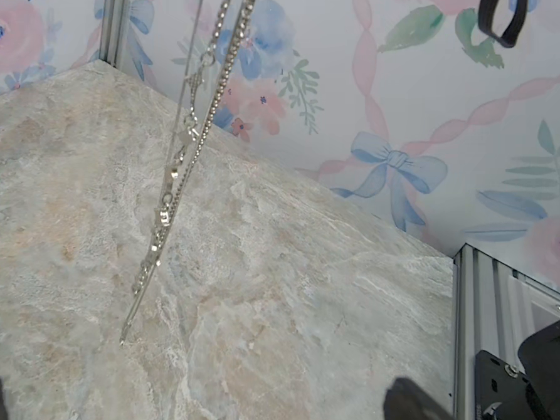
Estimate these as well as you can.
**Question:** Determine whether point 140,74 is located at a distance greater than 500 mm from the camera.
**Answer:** yes

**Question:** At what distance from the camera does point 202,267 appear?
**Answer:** 496 mm

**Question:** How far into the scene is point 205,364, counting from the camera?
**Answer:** 417 mm

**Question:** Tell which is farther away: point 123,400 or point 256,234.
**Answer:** point 256,234

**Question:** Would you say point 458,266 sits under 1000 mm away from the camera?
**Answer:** yes

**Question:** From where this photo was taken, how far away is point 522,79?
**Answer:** 605 mm

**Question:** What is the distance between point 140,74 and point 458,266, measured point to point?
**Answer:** 642 mm

